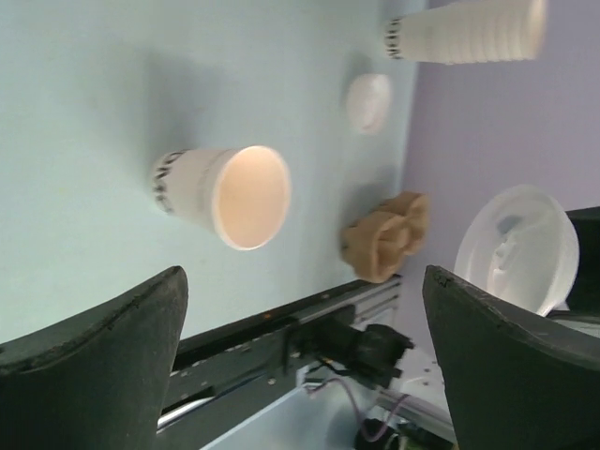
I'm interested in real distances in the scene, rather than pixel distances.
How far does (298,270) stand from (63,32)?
1.330ft

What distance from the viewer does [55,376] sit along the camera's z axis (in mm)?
72

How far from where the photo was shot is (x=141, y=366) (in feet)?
0.352

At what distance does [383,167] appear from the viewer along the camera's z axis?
75.9 centimetres

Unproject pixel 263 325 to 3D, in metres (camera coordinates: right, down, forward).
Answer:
(-0.051, 0.141, 0.565)

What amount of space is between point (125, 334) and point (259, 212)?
26.9 centimetres

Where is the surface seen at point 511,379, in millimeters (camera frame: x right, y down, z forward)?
(44, 32, 83)

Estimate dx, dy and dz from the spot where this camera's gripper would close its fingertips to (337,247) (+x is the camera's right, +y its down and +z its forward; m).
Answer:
(0.063, 0.021, 0.532)

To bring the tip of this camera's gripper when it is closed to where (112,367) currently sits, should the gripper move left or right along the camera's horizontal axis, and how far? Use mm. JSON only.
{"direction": "left", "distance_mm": 45}

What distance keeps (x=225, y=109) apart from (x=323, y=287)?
1.141 feet

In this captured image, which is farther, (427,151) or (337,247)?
(427,151)

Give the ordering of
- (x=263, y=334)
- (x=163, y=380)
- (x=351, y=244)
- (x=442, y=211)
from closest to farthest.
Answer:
(x=163, y=380)
(x=263, y=334)
(x=351, y=244)
(x=442, y=211)

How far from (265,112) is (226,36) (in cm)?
9.7

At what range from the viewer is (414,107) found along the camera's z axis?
87.9cm

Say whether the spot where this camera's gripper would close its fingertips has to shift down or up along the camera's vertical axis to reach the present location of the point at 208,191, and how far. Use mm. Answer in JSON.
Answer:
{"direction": "up", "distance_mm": 44}

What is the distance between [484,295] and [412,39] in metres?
0.620

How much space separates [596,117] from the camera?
0.679m

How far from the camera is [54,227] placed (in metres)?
0.323

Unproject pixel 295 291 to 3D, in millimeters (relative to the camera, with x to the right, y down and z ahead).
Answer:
(-6, 100, 608)

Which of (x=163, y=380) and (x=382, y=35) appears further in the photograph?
(x=382, y=35)

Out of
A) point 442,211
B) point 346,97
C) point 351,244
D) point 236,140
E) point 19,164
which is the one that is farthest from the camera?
point 442,211

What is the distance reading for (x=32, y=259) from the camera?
314 millimetres

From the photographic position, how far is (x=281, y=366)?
607 mm

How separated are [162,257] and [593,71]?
0.759 meters

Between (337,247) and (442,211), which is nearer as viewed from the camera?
(337,247)

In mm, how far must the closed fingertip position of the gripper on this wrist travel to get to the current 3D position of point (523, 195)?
146

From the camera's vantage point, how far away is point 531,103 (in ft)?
2.425
